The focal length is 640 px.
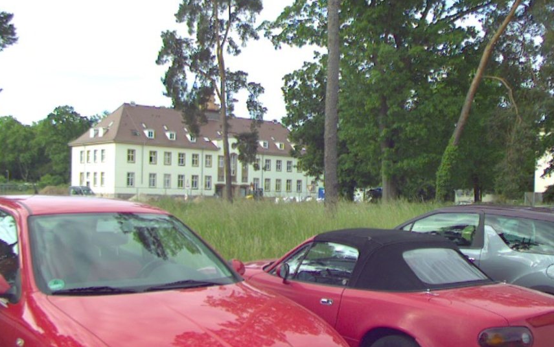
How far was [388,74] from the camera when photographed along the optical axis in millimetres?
43632

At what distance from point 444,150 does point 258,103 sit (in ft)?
59.7

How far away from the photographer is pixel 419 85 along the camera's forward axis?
161ft

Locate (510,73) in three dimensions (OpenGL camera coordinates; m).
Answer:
(15.81, 6.48, -44.45)

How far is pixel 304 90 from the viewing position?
72550mm

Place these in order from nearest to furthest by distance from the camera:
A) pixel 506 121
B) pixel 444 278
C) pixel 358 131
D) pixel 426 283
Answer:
pixel 426 283 < pixel 444 278 < pixel 506 121 < pixel 358 131

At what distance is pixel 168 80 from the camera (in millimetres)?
55274

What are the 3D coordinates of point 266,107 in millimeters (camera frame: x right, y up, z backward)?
(-974, 5612, -57755)

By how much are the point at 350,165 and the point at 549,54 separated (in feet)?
103

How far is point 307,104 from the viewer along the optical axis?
72089mm

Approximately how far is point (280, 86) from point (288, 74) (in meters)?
2.04

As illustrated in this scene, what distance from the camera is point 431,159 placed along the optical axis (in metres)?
52.0

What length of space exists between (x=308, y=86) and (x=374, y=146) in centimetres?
2748

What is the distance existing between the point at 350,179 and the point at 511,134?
95.9 ft

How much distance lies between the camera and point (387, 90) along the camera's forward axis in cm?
4494

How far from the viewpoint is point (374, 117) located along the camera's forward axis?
51.1 m

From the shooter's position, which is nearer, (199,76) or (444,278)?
(444,278)

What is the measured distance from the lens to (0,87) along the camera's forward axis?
150ft

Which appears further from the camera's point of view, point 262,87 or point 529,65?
point 262,87

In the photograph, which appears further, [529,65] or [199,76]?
[199,76]

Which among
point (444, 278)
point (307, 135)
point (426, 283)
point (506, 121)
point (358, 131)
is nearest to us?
point (426, 283)

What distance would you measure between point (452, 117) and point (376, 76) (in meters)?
10.5

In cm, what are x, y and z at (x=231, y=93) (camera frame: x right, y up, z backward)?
(-416, 697, -5859)
